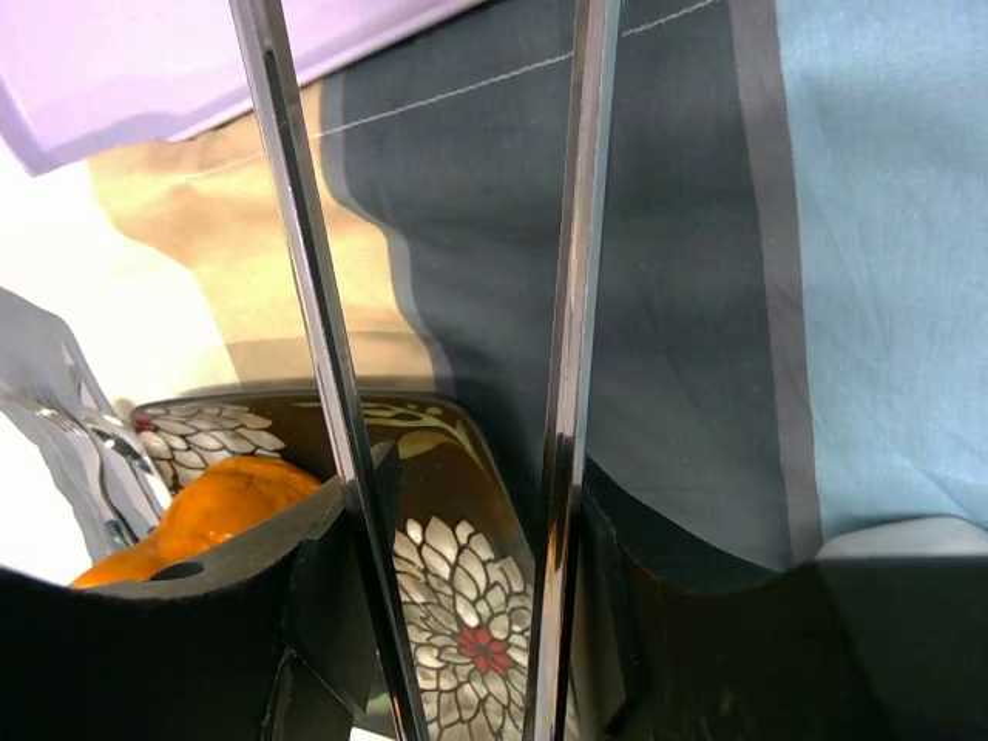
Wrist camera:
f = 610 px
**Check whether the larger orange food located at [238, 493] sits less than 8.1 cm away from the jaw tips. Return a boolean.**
False

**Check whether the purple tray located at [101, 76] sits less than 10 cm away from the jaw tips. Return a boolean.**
False

